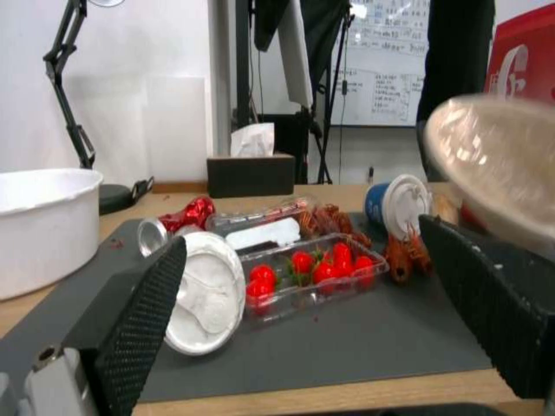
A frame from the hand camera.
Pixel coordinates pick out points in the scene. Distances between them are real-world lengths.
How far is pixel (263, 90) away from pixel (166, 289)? About 2.701 metres
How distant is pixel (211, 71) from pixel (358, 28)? About 2.174 metres
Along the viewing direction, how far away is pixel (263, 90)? About 2.657 metres
